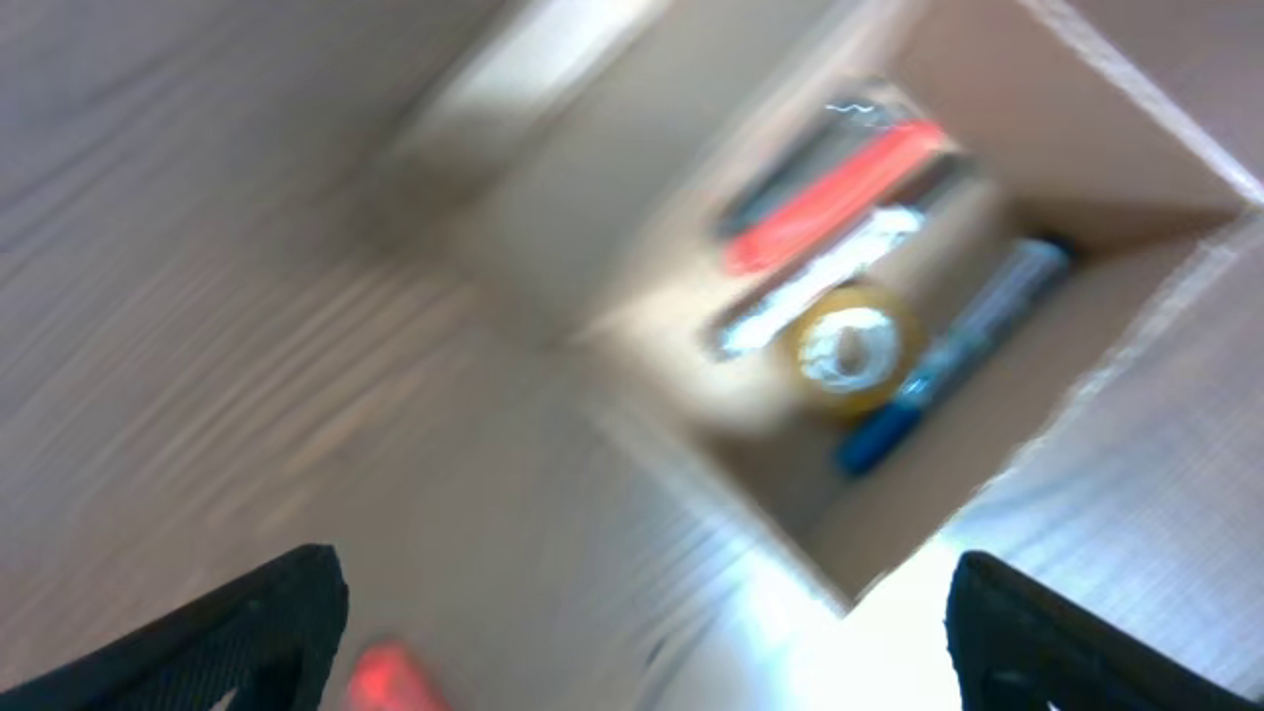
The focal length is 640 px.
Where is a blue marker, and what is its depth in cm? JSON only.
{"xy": [1037, 265], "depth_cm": 28.3}
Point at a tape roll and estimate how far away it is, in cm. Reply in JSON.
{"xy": [858, 336], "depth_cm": 29.1}
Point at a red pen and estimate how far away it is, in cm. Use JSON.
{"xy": [844, 194], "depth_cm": 28.5}
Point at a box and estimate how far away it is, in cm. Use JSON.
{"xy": [1116, 176], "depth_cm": 23.6}
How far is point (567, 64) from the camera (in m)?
0.305
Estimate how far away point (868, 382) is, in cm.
28.7
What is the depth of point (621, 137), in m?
0.312
